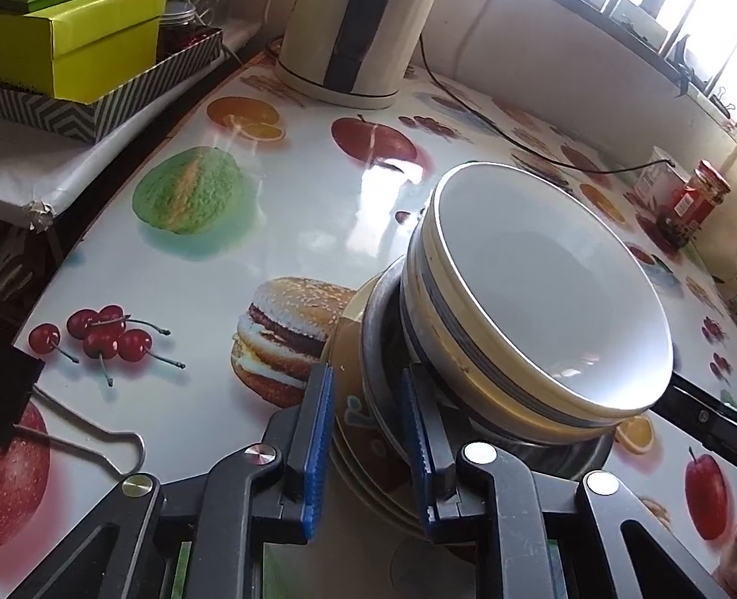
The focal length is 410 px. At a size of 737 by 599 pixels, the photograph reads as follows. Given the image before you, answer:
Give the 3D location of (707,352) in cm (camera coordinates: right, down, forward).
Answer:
(39.0, 7.0, 34.2)

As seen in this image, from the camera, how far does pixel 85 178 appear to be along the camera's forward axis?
23.3 cm

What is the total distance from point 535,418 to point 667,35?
76.0cm

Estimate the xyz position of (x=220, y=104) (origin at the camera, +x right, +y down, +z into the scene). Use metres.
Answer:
(-0.133, -0.172, 0.313)

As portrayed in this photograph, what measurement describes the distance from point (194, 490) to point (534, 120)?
2.218 ft

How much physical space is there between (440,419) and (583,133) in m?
0.71

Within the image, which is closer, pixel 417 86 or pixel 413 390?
pixel 413 390

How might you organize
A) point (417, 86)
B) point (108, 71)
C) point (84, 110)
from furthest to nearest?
point (417, 86) > point (108, 71) > point (84, 110)

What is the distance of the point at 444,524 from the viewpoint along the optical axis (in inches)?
2.60

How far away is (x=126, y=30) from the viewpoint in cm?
24.8

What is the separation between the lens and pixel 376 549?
15.4cm

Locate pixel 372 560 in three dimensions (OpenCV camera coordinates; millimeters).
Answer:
(2, 114, 151)

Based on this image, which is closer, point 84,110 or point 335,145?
point 84,110

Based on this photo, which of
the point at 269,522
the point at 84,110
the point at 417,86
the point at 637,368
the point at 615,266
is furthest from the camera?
the point at 417,86

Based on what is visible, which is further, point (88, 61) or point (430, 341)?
point (88, 61)

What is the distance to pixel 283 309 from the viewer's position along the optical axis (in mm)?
215

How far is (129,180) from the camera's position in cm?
23.3

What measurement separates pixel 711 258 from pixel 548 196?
70.0cm

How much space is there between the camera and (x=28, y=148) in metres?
0.22

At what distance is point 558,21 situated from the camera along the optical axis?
0.47 m

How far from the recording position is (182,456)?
0.501 feet

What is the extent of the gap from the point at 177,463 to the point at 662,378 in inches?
7.55

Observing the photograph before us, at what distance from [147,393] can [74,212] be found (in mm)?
175
